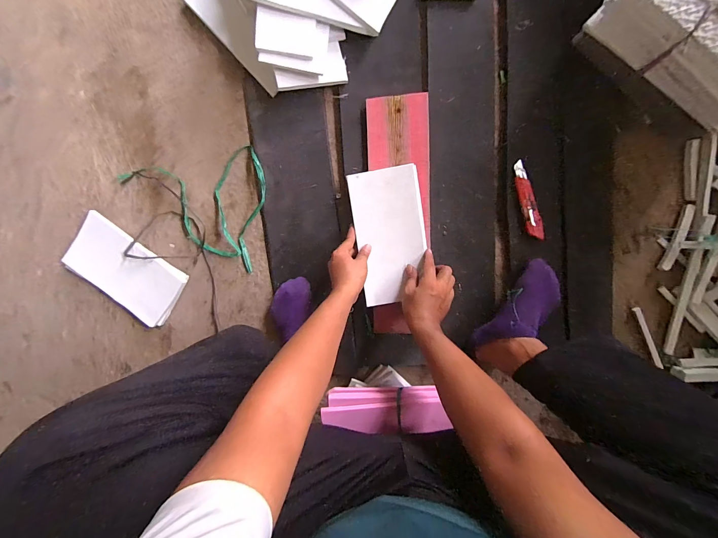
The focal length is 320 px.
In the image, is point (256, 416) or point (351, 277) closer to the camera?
point (256, 416)

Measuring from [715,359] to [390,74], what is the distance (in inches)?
33.61

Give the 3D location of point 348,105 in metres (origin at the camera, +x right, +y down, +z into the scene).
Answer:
(-0.022, -0.342, 0.660)

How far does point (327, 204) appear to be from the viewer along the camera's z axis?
690mm

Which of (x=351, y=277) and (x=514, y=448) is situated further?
(x=351, y=277)

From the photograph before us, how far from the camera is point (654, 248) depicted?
630 mm

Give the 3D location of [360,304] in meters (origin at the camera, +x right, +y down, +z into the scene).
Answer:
(0.004, 0.080, 0.708)

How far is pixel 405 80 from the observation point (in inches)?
24.86

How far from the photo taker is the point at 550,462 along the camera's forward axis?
34.5 cm

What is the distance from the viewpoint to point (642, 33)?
0.506 meters

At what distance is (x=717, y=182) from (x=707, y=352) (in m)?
0.333

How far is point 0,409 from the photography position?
755 mm

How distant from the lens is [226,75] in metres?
0.663

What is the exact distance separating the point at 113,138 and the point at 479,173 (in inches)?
31.68

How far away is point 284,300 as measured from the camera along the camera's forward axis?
2.234 feet

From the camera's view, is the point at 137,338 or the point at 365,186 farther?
the point at 137,338

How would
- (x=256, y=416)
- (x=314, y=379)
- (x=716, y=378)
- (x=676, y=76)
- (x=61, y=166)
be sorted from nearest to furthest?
1. (x=256, y=416)
2. (x=314, y=379)
3. (x=676, y=76)
4. (x=716, y=378)
5. (x=61, y=166)

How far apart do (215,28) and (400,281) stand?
63.9 cm

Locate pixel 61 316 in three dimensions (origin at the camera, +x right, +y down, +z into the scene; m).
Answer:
(-0.717, 0.116, 0.762)

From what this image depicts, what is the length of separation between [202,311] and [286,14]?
634 mm

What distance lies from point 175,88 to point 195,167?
160mm

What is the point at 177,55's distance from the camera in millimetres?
660

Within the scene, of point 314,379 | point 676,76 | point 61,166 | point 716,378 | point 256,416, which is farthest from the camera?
point 61,166
